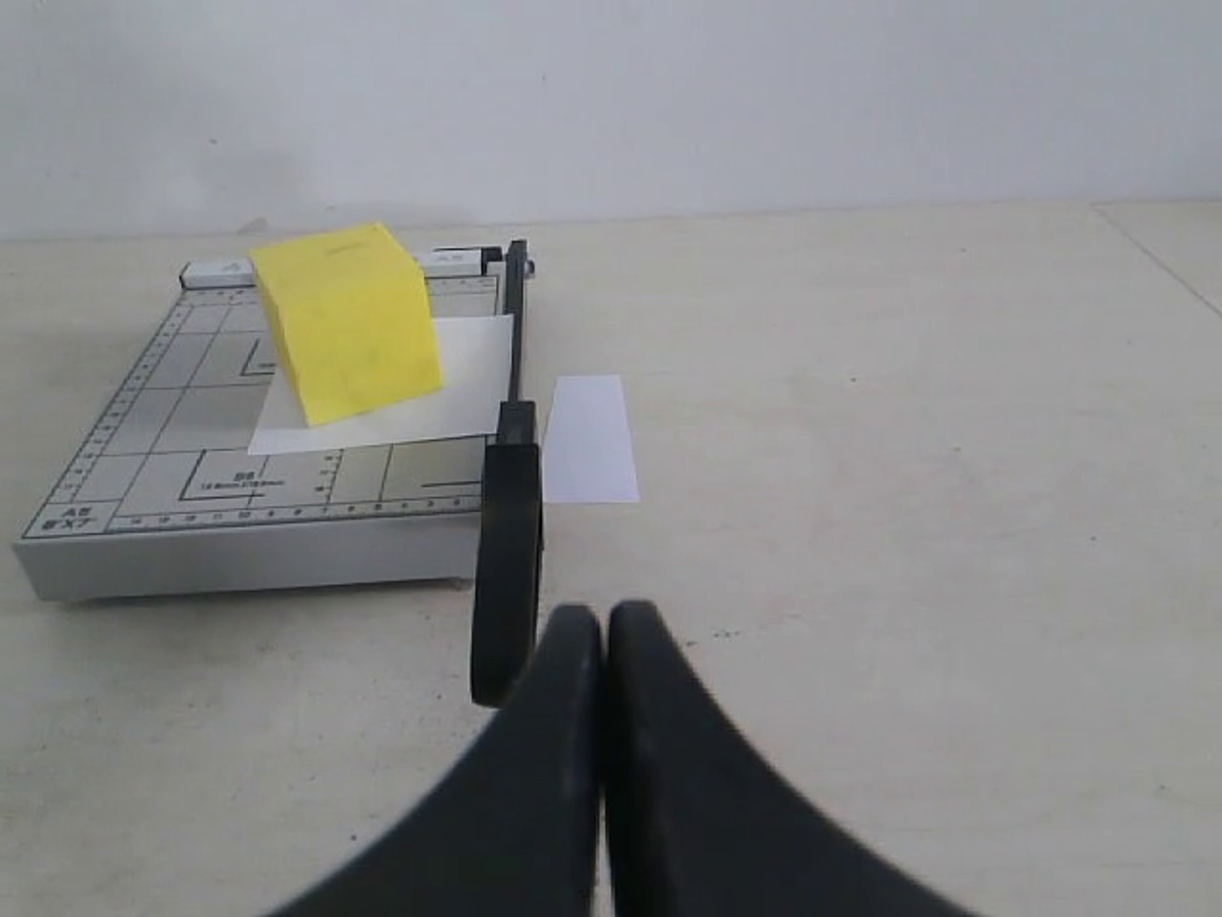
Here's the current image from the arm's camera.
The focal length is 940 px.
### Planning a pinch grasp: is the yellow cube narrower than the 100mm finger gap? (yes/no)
Yes.

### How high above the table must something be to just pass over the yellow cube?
Roughly 99mm.

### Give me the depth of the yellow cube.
Roughly 389mm.

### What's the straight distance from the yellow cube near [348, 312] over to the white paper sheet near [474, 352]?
Roughly 81mm.

